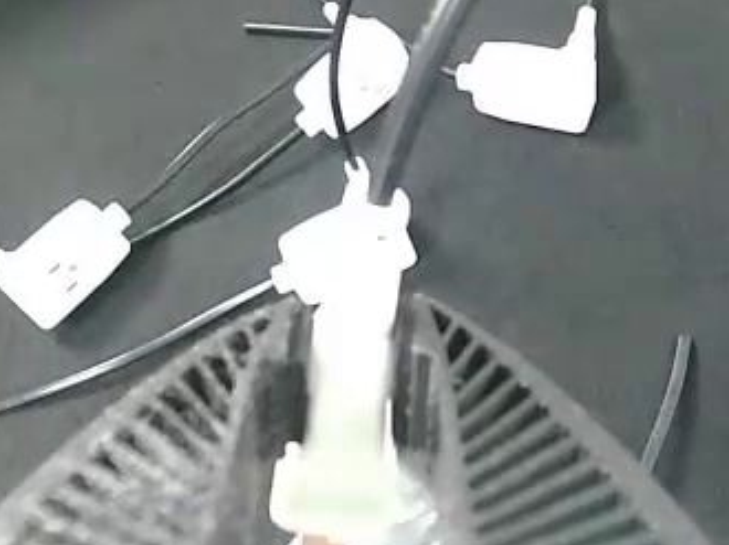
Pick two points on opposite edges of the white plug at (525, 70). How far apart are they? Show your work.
Actual size ≈ 5.7 cm
Opposite edges: (458, 70), (595, 70)
Size in the image = 595 - 458 = 137 px
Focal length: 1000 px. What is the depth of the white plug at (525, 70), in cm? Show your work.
Distance = focal length · actual size / size in the image = 1000 · 5.7 / 137 = 41.6 cm
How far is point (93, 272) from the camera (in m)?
0.420
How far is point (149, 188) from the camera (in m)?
0.438
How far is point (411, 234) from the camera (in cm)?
39.3
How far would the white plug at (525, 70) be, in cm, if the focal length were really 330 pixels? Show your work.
Distance = focal length · actual size / size in the image = 330 · 5.7 / 137 = 13.7 cm
